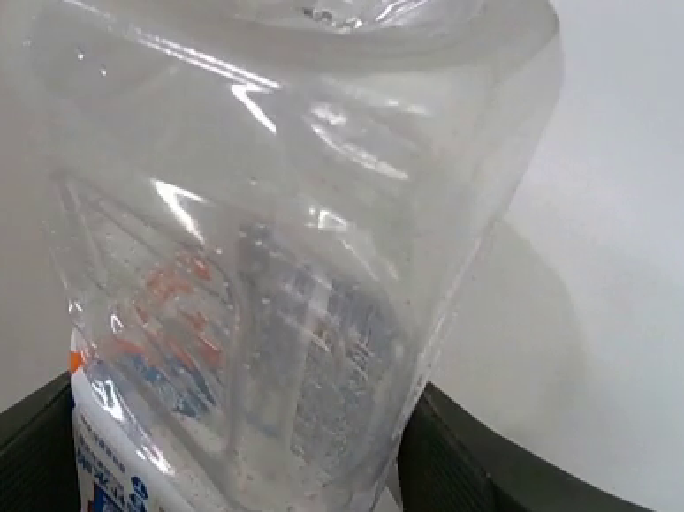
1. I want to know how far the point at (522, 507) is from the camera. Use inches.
Approx. 3in.
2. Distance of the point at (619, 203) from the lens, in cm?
Approx. 54cm.
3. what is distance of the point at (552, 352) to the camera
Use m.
Approx. 0.53m.
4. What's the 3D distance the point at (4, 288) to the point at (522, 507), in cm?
Approx. 64cm.
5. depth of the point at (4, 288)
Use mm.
Approx. 619mm.
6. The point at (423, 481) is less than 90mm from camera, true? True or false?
False.
